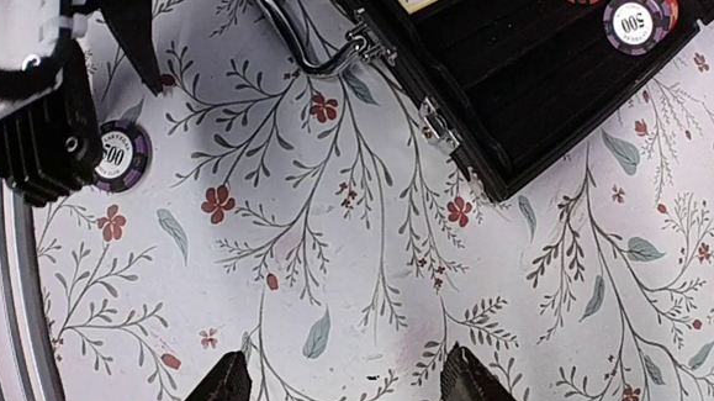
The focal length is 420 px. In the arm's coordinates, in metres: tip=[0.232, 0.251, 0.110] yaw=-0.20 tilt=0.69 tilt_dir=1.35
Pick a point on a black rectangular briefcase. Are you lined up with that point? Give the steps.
Black rectangular briefcase: at (509, 70)
Spot straight below the gripper: (342, 316)
Error right in the image ≈ 0.093 m
Error up in the image ≈ 0.123 m
Image right, in the arm's axes = (cos(yaw), sin(yaw)) = (cos(-0.20), sin(-0.20)) = (0.980, -0.199)
Image up, in the arm's axes = (-sin(yaw), cos(yaw)) = (0.199, 0.980)
Move = error right × image right + error up × image up = 0.093 × (0.980, -0.199) + 0.123 × (0.199, 0.980) = (0.116, 0.102) m
New position = tip + move = (0.232, 0.251) + (0.116, 0.102) = (0.348, 0.353) m
Length of the move = √(0.116² + 0.102²) = 0.154 m
Lined up (within 0.02 m)? 0.154 ≥ 0.02, so no
